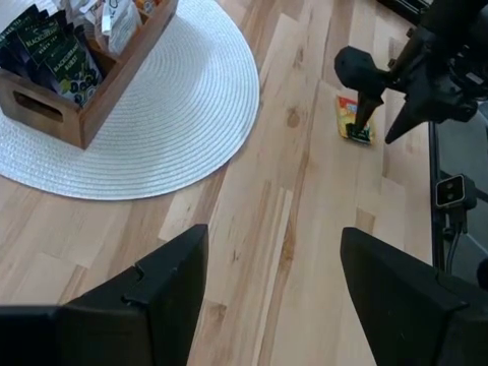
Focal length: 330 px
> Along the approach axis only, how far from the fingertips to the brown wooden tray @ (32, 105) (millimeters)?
196 mm
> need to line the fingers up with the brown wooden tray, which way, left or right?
Left
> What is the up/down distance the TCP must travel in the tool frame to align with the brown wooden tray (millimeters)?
Up by 24 mm
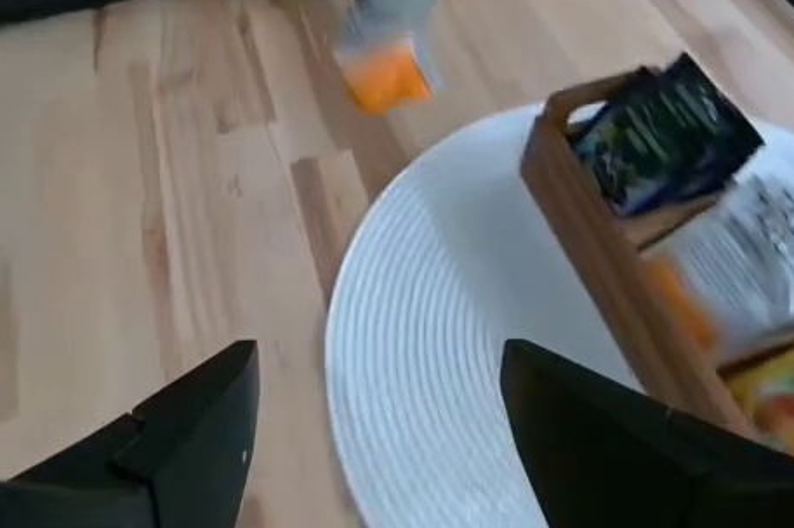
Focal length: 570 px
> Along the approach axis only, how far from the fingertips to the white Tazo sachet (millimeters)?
157 mm
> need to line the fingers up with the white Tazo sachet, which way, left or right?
Right
